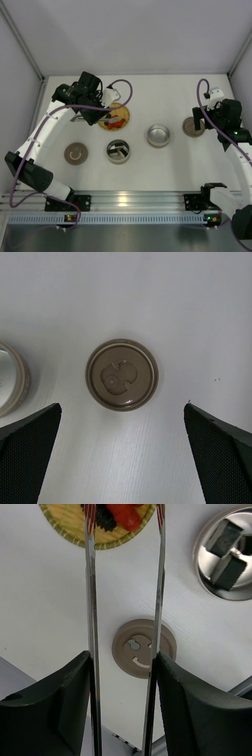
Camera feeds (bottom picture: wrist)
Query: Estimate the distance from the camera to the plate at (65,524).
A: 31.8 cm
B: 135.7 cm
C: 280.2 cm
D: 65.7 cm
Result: A
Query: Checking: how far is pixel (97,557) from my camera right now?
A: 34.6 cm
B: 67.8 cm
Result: A
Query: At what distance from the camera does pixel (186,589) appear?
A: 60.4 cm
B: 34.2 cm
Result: B
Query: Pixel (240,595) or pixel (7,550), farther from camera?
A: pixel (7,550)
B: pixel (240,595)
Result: A
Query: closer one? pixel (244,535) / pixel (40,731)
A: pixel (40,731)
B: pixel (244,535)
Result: A
